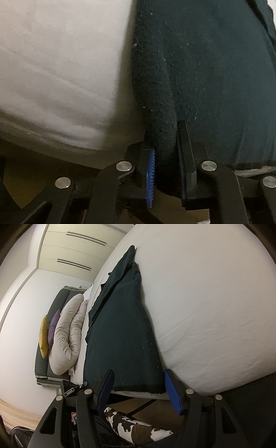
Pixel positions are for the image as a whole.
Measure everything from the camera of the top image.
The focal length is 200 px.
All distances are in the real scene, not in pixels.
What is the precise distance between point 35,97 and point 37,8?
0.148 ft

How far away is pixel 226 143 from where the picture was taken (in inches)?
7.48

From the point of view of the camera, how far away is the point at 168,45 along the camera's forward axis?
0.144 metres

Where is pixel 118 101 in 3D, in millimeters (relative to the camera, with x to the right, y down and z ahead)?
(-12, -6, 119)

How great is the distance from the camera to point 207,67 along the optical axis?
0.586 ft

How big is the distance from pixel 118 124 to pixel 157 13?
0.088 metres

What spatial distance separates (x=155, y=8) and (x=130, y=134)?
9.5 centimetres

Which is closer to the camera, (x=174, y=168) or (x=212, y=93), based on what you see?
(x=174, y=168)

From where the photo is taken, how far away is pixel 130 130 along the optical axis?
0.408 feet

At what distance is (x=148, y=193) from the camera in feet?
0.250

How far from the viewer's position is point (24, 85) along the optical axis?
82 millimetres

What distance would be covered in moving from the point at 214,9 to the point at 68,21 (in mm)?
194

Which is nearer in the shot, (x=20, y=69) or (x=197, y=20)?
(x=20, y=69)

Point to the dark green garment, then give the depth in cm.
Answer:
[204, 35], 18.4 cm

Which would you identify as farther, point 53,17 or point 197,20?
point 197,20

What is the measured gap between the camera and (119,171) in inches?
3.28

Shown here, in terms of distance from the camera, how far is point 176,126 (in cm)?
11.5

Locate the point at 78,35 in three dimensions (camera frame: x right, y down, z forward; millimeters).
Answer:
(-34, -41, 102)
